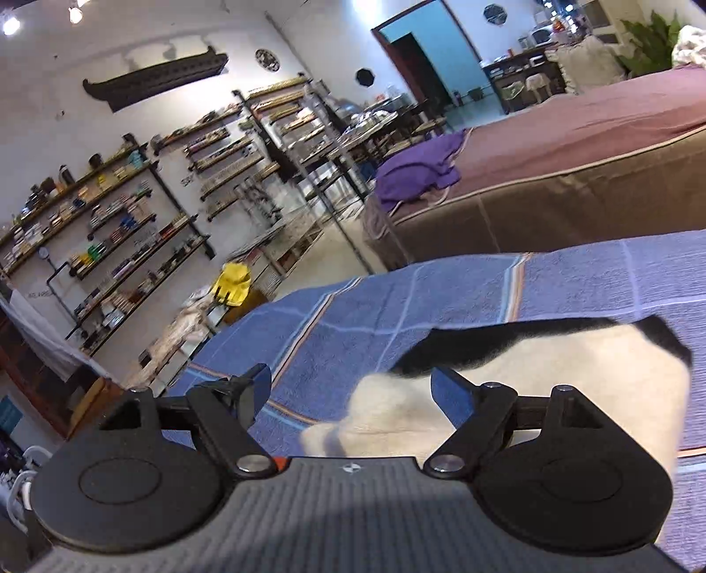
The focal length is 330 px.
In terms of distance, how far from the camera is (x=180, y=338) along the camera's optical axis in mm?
1968

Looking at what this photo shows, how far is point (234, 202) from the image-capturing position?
3.023 m

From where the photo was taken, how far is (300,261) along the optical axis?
3326mm

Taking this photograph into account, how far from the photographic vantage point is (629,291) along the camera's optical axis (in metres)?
0.275

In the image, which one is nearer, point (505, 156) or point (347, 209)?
point (505, 156)

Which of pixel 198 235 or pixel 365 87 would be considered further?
pixel 365 87

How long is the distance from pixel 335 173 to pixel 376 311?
356.0 centimetres

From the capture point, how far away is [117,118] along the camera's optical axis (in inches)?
79.33

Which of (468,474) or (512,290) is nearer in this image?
(468,474)

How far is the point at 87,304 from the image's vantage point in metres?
1.822

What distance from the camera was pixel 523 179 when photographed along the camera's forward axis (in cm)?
71.0

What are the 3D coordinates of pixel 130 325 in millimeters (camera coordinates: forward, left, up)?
(2098, 1721, -274)

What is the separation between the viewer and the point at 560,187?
0.664m

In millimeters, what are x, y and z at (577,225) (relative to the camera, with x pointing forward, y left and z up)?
(695, -562, 163)

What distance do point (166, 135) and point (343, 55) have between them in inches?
122.20

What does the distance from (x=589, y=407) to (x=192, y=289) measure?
2.907 meters

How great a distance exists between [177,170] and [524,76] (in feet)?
13.736

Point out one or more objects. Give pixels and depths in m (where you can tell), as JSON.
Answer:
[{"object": "mauve cover", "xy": [596, 146], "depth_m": 0.605}, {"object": "black cuff", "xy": [507, 336]}, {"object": "purple garment", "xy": [419, 172], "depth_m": 0.913}, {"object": "blue striped cloth", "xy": [441, 291], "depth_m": 0.471}]
